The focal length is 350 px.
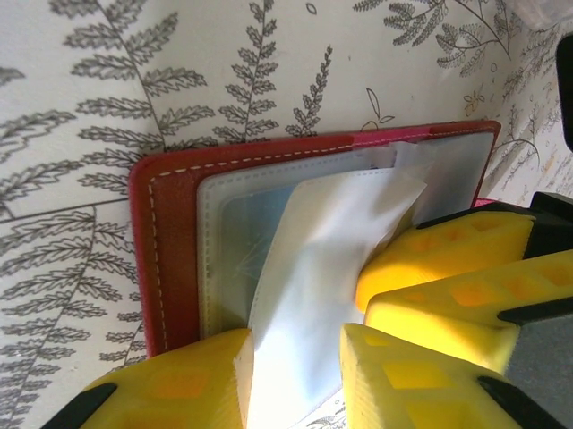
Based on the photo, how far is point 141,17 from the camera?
5.4cm

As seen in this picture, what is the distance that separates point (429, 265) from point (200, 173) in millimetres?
86

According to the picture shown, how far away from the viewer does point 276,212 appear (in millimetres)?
86

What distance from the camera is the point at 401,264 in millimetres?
120

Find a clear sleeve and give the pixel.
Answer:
(322, 259)

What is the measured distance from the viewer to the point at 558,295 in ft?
0.28

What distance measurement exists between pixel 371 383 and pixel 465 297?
0.150ft

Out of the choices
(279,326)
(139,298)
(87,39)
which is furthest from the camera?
(279,326)

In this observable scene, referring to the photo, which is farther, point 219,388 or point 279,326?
point 279,326

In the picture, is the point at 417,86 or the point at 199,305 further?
the point at 417,86

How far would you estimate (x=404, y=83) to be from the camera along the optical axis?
104 mm

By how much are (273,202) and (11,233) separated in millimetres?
50

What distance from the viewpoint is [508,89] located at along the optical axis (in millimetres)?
157

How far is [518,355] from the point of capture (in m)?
0.08

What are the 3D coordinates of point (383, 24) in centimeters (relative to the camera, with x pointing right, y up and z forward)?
(2.4, 4.9, 8.8)

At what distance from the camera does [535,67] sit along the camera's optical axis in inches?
6.54

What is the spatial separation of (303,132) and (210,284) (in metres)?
0.04

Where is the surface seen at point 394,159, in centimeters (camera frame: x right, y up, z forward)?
(3.3, 1.8, 11.0)
